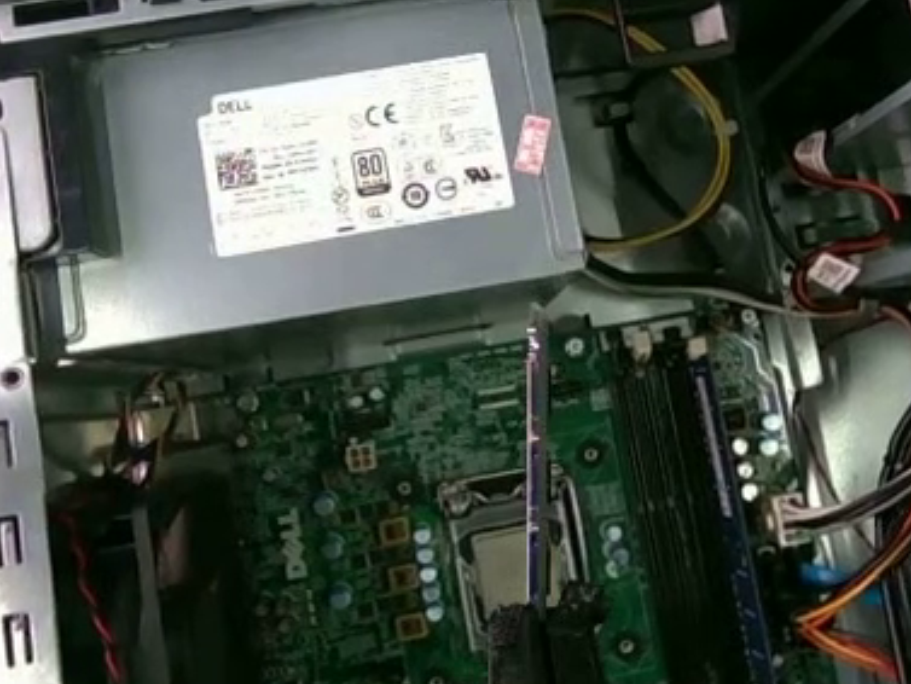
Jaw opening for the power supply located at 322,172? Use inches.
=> 3.1in.
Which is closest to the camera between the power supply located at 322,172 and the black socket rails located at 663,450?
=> The power supply.
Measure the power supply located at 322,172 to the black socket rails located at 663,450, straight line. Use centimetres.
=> 19.6cm.
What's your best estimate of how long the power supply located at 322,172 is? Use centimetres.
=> 11.7cm.
